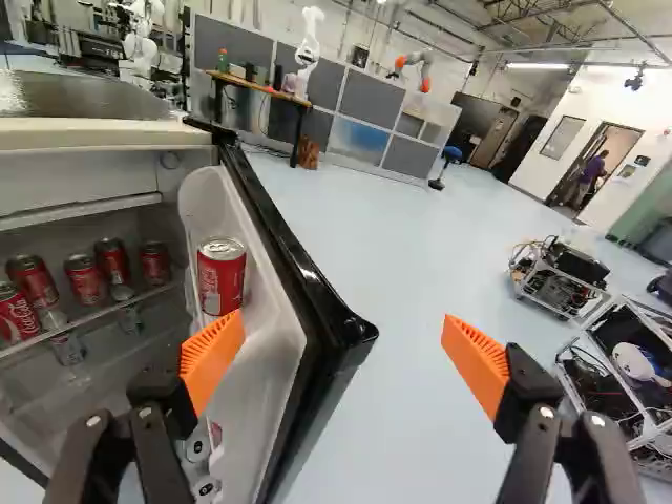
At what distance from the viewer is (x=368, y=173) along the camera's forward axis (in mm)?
3907

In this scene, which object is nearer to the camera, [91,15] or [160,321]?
[160,321]

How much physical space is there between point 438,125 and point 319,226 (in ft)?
9.390

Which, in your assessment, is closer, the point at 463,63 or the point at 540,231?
the point at 540,231

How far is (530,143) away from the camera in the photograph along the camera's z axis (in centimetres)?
671.5

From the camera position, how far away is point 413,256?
6.870 feet

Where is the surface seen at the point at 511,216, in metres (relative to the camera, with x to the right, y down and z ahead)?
(2.824, -0.807, 4.302)

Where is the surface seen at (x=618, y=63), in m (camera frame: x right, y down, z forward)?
(5.479, -4.058, 4.756)

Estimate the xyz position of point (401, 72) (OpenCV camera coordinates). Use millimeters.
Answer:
(746, -2644, 3440)

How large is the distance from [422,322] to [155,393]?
4.812ft

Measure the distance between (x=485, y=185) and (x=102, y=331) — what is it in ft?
23.358

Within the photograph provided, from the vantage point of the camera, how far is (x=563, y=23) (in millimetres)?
5204

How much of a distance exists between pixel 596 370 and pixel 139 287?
205.8cm

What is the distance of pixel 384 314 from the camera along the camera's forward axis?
141.0cm

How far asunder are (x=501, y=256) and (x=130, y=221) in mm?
2985

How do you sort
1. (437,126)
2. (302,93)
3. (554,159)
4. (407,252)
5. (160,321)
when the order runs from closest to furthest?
(160,321), (407,252), (302,93), (437,126), (554,159)

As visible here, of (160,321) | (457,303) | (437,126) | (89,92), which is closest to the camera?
(89,92)

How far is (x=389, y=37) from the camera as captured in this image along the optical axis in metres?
6.102

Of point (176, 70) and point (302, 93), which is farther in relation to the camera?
point (302, 93)

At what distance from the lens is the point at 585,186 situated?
17.891 feet

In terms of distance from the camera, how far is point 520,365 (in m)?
0.118

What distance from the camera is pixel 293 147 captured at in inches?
123.66

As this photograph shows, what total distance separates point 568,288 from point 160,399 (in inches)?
98.04
